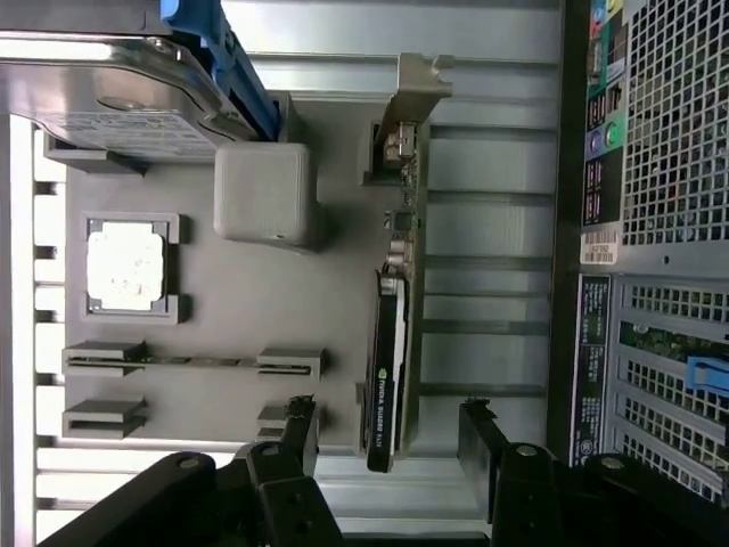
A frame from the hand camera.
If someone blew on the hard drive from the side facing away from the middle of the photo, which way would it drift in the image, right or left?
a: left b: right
b

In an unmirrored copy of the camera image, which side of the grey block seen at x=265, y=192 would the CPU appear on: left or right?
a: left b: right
a

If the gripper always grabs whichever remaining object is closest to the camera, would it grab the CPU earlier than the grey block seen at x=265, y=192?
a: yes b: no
b

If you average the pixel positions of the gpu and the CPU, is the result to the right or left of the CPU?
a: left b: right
b

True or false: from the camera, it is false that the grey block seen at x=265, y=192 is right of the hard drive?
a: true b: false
b

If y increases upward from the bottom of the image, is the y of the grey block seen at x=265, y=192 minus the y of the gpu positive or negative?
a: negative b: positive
b

